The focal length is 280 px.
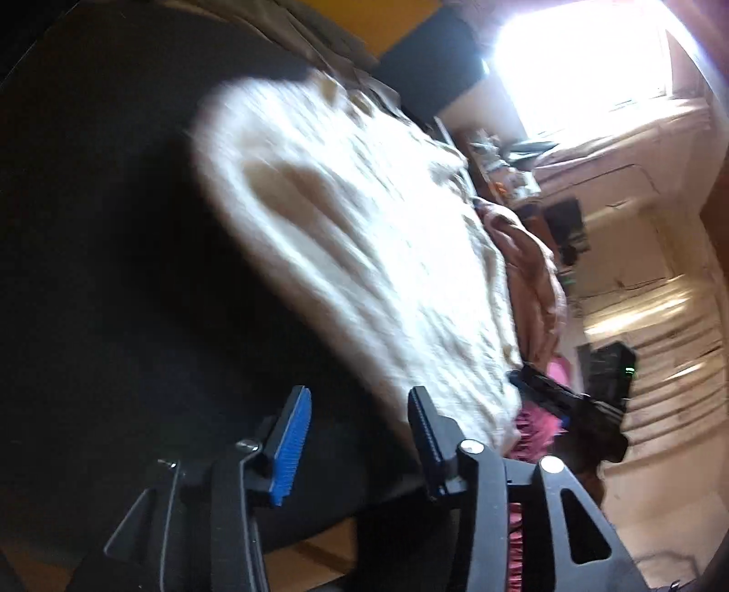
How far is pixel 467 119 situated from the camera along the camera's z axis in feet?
3.628

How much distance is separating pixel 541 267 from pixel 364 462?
20.39 inches

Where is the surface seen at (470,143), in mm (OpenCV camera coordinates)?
(582, -913, 1169)

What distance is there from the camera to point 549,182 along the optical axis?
4.321 feet

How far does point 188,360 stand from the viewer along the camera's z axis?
5.54 inches

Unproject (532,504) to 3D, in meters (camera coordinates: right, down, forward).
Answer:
(0.051, 0.054, 0.057)

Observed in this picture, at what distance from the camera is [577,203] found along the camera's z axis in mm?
1653

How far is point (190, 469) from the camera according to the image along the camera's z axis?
0.069 m

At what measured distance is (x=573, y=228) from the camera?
1894mm

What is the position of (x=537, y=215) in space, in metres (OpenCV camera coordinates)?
(1.451, -0.846, 1.827)

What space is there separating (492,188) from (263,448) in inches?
58.02

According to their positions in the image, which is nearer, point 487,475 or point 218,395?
point 487,475

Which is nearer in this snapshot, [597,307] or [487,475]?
[487,475]

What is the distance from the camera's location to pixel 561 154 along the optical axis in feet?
3.674

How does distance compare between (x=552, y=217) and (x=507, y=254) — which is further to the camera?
(x=552, y=217)

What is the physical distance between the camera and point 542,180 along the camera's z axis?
1319mm

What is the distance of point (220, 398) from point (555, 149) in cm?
189.7

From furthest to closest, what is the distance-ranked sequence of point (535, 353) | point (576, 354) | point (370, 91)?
point (576, 354)
point (370, 91)
point (535, 353)

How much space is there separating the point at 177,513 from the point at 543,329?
0.639 metres

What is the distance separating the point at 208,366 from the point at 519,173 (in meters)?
1.766

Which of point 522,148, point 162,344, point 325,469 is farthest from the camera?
point 522,148

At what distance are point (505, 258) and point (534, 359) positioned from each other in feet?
0.745

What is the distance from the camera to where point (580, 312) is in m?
2.249
